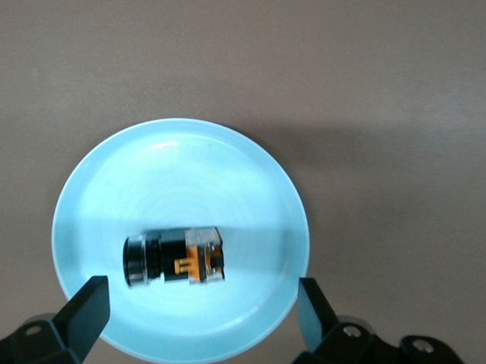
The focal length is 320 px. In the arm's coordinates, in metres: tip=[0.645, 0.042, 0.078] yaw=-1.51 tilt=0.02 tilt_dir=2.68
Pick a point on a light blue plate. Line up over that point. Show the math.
Light blue plate: at (73, 196)
Where the gripper would land: (209, 258)
Gap right in the image ≈ -0.097 m
Gap up in the image ≈ 0.041 m
Image right, in the arm's axes = (cos(yaw), sin(yaw)) = (cos(-1.51), sin(-1.51)) = (0.061, -0.998)
Image up, in the arm's axes = (-sin(yaw), cos(yaw)) = (0.998, 0.061)
Move = gap right * image right + gap up * image up = -0.097 * (0.061, -0.998) + 0.041 * (0.998, 0.061) = (0.035, 0.099) m
New position = tip + move = (0.645, 0.042) + (0.035, 0.099) = (0.680, 0.141) m
Distance to move = sqrt(0.035^2 + 0.099^2) = 0.105 m
Lined up before the move (within 0.02 m)? 0.105 >= 0.02, so no
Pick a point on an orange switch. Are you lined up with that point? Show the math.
Orange switch: at (175, 257)
Where the gripper would land: (209, 258)
Gap right in the image ≈ -0.022 m
Gap up in the image ≈ 0.000 m
Image right, in the arm's axes = (cos(yaw), sin(yaw)) = (cos(-1.51), sin(-1.51)) = (0.061, -0.998)
Image up, in the arm's axes = (-sin(yaw), cos(yaw)) = (0.998, 0.061)
Move = gap right * image right + gap up * image up = -0.022 * (0.061, -0.998) + 0.000 * (0.998, 0.061) = (-0.001, 0.022) m
New position = tip + move = (0.645, 0.042) + (-0.001, 0.022) = (0.644, 0.064) m
Distance to move = sqrt((-0.001)^2 + 0.022^2) = 0.022 m
Lined up (within 0.02 m)? 0.022 >= 0.02, so no
